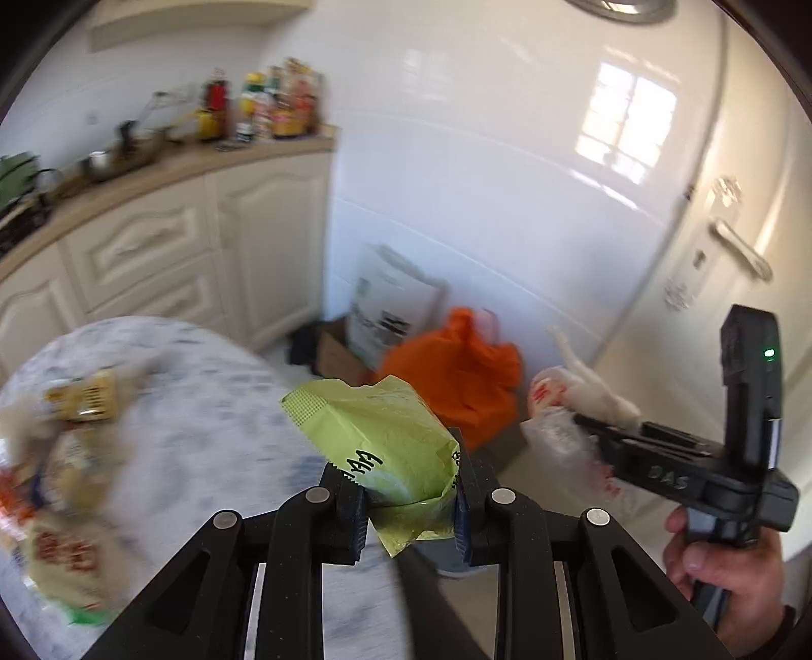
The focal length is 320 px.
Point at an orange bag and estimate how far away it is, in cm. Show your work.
Position in the image: (466, 379)
Endpoints: (415, 337), (517, 416)
Apparent size = √((517 − 415)² + (416 − 337)²) = 129 px
Real size ≈ 31.3 cm
Depth = focal length × real size ÷ apparent size = 320 × 31.3 ÷ 129 = 77.6 cm
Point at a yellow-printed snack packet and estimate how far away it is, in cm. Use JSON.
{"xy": [379, 434], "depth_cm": 8.6}
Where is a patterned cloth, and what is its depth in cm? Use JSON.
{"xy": [207, 436], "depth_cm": 21.2}
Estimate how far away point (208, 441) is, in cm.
20.9
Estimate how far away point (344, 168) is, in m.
0.839
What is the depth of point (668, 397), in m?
0.434
